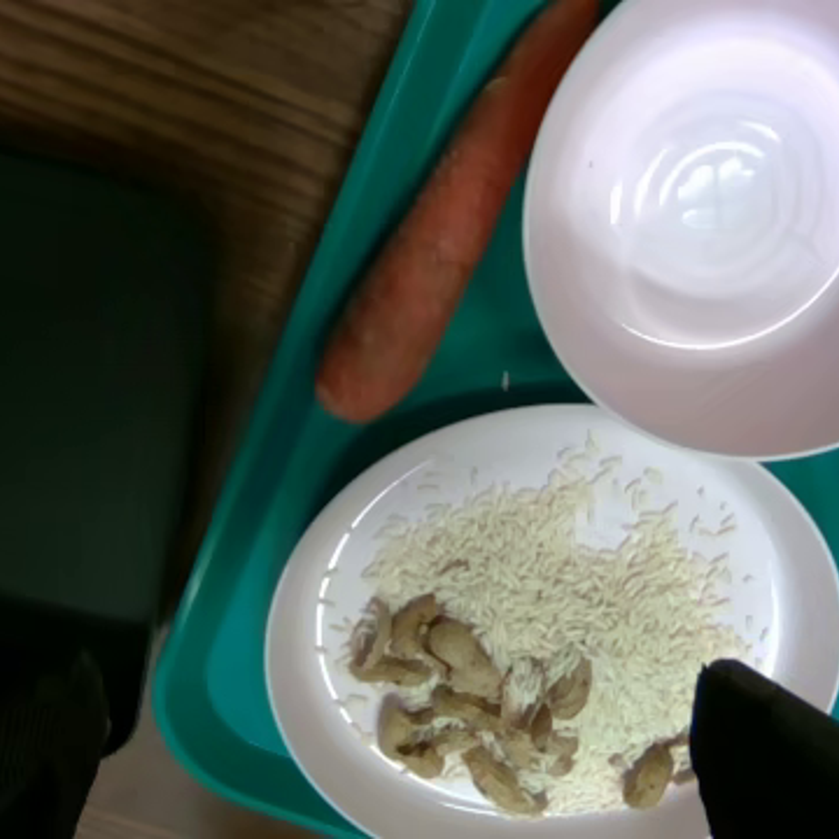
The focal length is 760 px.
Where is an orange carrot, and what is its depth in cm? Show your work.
Position in the image: (385, 339)
Edges: (425, 185), (494, 223)
Apparent span = sqrt((494 - 425)^2 + (223 - 185)^2) = 79 px
Actual span: about 2.1 cm
Distance from the camera = focal length * actual span / apparent span = 760 * 2.1 / 79 = 20.2 cm
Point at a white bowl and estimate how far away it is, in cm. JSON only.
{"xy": [800, 171], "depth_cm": 20.8}
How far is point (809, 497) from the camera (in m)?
0.24
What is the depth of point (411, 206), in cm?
21.1
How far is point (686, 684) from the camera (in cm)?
25.9
